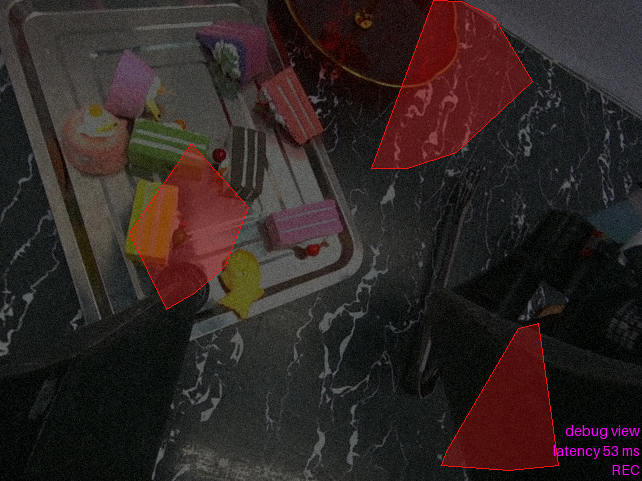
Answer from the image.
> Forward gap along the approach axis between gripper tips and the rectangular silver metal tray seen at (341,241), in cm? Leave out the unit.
18.4
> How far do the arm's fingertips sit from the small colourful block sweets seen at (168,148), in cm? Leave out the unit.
24.9
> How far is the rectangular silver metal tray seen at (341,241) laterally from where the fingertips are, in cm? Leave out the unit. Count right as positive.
2.9
